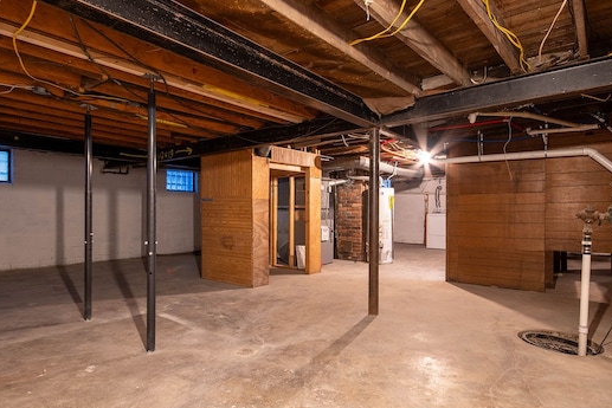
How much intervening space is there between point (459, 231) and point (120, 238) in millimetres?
6439

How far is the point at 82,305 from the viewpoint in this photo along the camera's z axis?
3.90 m

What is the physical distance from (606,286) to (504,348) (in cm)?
323

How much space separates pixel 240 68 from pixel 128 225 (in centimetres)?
644

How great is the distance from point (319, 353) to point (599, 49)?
2894 millimetres

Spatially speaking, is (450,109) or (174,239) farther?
(174,239)

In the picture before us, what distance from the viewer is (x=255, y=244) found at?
15.7ft

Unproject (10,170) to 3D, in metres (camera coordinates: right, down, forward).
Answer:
(-4.90, -0.55, 6.10)

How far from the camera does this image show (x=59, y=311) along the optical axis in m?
3.68

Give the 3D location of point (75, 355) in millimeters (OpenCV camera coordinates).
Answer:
(-1627, 1071, 2580)

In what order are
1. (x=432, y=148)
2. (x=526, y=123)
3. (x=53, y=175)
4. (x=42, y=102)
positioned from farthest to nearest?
(x=53, y=175)
(x=432, y=148)
(x=526, y=123)
(x=42, y=102)

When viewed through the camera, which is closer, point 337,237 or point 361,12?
point 361,12

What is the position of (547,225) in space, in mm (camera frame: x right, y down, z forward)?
(3027, 267, 4405)

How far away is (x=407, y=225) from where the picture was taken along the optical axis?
10.5 metres

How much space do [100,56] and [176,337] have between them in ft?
7.14

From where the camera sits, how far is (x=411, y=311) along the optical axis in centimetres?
359

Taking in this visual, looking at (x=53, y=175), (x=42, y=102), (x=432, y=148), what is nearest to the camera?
(x=42, y=102)

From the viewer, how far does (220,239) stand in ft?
17.0

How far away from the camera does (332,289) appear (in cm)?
463

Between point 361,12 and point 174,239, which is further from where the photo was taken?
point 174,239

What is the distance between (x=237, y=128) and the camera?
4.60 metres

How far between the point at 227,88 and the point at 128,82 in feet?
2.83

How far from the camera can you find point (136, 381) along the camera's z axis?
2197 mm
